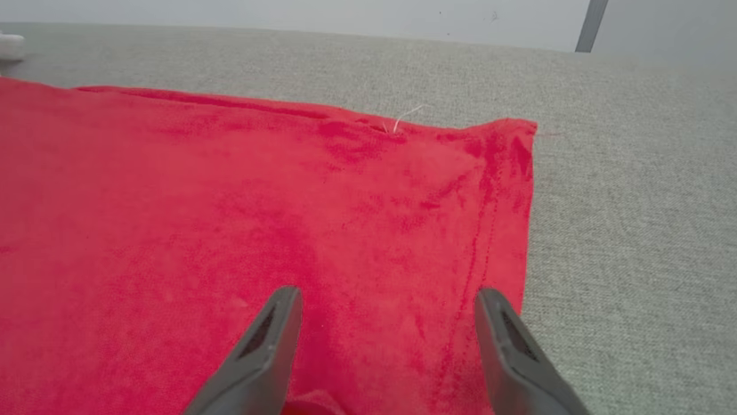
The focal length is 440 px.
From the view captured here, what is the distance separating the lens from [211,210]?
0.17 meters

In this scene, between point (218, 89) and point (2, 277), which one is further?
point (218, 89)

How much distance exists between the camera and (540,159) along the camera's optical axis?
196mm

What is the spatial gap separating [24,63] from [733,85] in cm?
44.1

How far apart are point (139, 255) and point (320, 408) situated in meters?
0.09

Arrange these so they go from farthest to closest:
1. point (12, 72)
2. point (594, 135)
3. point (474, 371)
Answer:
point (12, 72)
point (594, 135)
point (474, 371)

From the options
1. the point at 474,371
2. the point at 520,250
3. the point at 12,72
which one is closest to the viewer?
the point at 474,371

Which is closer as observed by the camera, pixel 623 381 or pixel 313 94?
pixel 623 381

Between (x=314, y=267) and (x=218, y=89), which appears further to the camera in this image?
(x=218, y=89)

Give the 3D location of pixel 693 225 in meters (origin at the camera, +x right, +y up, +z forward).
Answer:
(0.128, -0.007, 0.167)

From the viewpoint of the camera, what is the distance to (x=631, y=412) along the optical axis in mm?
117

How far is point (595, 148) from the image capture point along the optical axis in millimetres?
204

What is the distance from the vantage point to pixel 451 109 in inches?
9.01

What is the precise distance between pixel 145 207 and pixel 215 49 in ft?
0.54

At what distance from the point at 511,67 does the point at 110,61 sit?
0.25 m

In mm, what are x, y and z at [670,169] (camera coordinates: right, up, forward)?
(137, 17, 193)

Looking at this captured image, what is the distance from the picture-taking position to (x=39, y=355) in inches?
4.91

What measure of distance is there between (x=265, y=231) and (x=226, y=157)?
52 millimetres

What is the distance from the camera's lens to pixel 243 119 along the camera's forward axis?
21.7cm

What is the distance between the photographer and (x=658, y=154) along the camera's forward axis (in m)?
0.20

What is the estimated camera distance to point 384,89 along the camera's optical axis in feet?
0.81

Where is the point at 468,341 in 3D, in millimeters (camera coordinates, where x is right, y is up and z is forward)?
(29, -39, 126)

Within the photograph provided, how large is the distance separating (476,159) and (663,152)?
96 millimetres
